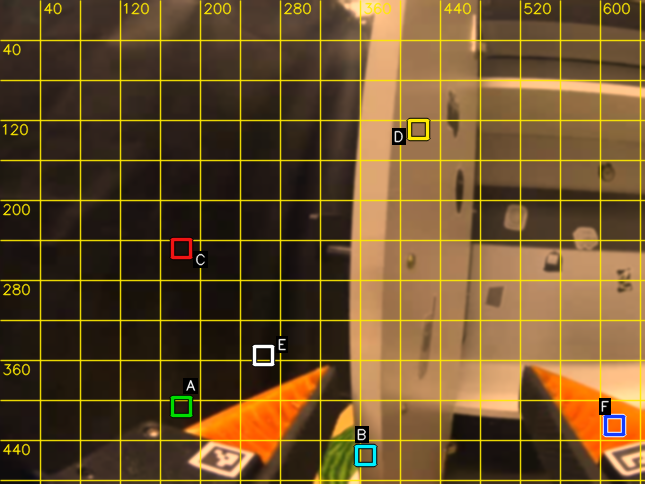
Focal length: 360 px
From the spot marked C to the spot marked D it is 506 mm.
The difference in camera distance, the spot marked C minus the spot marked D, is 411 mm.
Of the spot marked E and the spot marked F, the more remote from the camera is the spot marked E.
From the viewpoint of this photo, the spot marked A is 555 mm away.
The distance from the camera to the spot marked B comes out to 148 mm.
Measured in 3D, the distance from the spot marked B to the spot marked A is 545 mm.
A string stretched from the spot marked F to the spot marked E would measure 716 mm.
